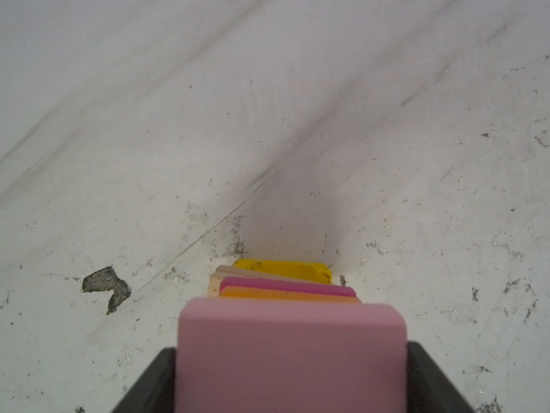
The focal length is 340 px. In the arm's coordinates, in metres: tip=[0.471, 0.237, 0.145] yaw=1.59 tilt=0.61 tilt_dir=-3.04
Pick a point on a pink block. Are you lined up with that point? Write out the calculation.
Pink block: at (291, 392)
Spot straight below the gripper: (282, 361)
Error right in the image: about 0.003 m
Error up in the image: about -0.003 m
Image right, in the arm's axes = (cos(yaw), sin(yaw)) = (cos(1.59), sin(1.59)) = (-0.019, 1.000)
Image up, in the arm's axes = (-sin(yaw), cos(yaw)) = (-1.000, -0.019)
Move = error right * image right + error up * image up = 0.003 * (-0.019, 1.000) + (-0.003) * (-1.000, -0.019) = (0.003, 0.003) m
Goal = tip + move = (0.471, 0.237) + (0.003, 0.003) = (0.474, 0.240) m
Distance to move = sqrt(0.003^2 + 0.003^2) = 0.004 m
Lined up (within 0.02 m)? 0.004 < 0.02, so yes
